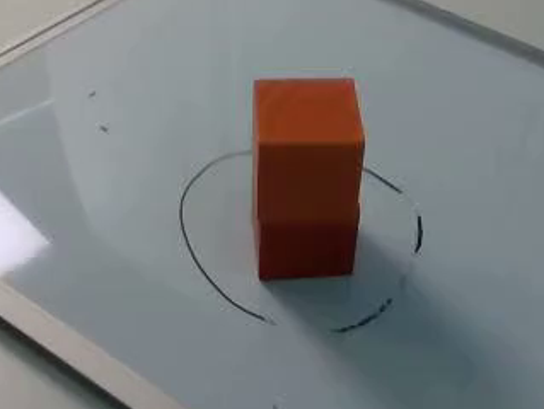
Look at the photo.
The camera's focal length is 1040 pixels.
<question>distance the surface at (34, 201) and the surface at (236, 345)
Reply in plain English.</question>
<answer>I'd say 153 millimeters.</answer>
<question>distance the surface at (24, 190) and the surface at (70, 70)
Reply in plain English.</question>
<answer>I'd say 117 millimeters.</answer>
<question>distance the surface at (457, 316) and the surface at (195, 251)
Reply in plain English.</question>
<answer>I'd say 141 millimeters.</answer>
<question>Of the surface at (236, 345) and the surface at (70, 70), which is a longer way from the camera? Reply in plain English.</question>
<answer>the surface at (70, 70)</answer>
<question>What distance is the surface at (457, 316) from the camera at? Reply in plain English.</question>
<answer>Looks like 523 millimeters.</answer>
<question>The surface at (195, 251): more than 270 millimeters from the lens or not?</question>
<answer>Yes</answer>
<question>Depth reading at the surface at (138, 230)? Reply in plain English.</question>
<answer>It's about 562 millimeters away.</answer>
